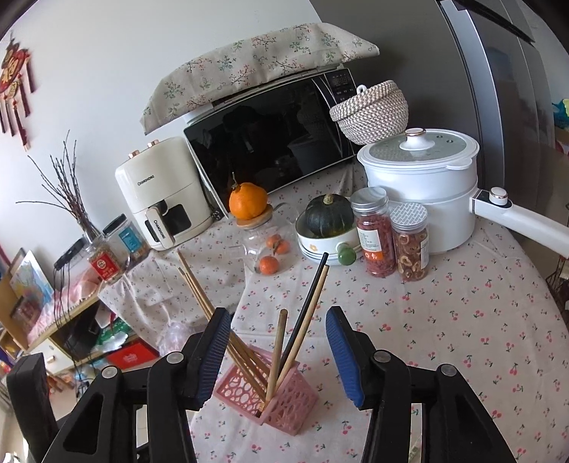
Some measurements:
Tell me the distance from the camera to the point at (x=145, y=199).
0.553m
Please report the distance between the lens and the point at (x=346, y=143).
0.582m
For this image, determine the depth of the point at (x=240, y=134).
0.510m
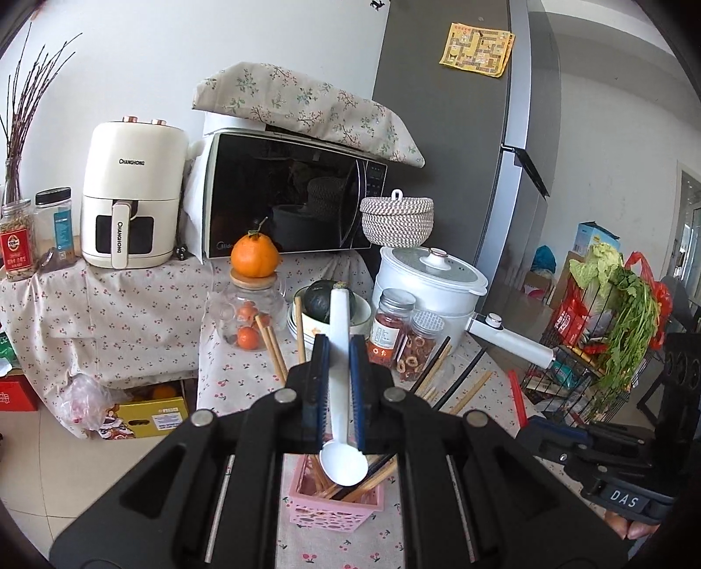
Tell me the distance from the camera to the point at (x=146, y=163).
0.373m
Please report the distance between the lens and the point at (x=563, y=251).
2.005m
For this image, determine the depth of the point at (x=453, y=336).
0.489m
